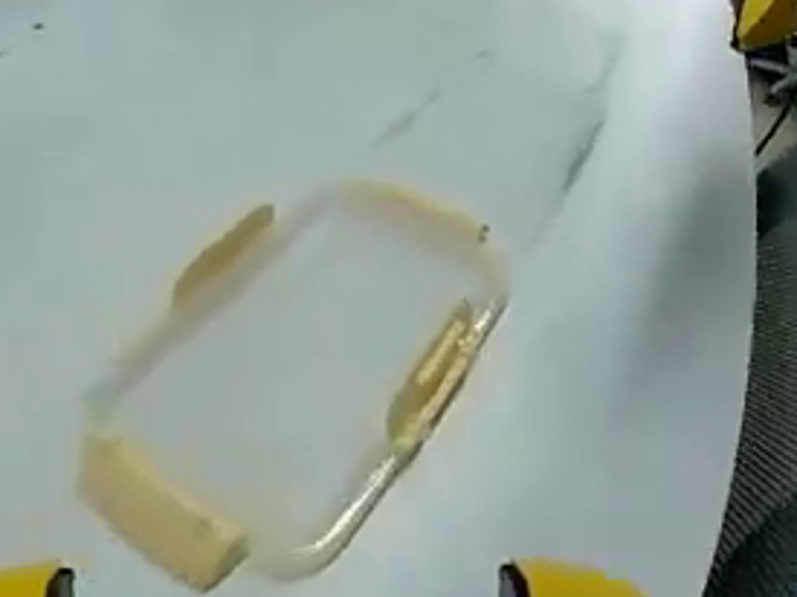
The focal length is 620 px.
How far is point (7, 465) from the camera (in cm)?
20.0
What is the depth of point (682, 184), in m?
0.344
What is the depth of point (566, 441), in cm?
21.5
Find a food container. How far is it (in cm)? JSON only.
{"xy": [253, 430], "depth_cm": 21.7}
